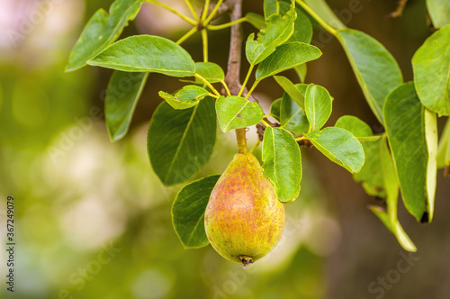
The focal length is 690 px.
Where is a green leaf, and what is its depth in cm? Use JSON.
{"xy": [412, 149], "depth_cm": 48.8}
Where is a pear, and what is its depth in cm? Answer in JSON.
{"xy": [244, 212], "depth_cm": 39.5}
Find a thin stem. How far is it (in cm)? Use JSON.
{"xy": [226, 24], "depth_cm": 49.6}
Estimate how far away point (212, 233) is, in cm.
40.2
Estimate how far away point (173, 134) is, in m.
0.525
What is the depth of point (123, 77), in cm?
53.3
